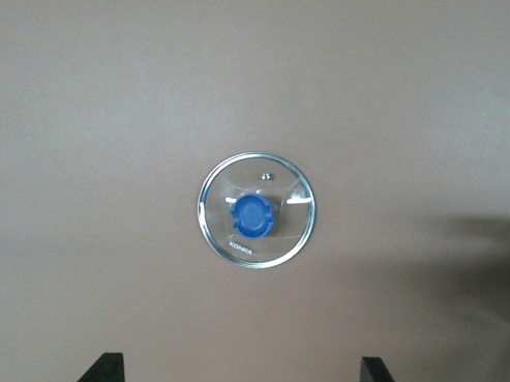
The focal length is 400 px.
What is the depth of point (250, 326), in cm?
63.1
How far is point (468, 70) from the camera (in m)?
0.543
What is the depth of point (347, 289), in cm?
60.8
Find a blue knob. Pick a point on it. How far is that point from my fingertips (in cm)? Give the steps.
Where the fingertips would meet: at (242, 379), depth: about 16.4 cm
Blue knob: at (251, 214), depth: about 54.6 cm
Ahead = object depth - fingertip depth = 54.6 - 16.4 = 38.2 cm
Right of the fingertips: about -1.2 cm
Down from the fingertips: about -8.0 cm
Distance = sqrt(ahead^2 + right^2 + down^2) = sqrt(38.2^2 + (-1.2)^2 + (-8.0)^2) = 39.0 cm
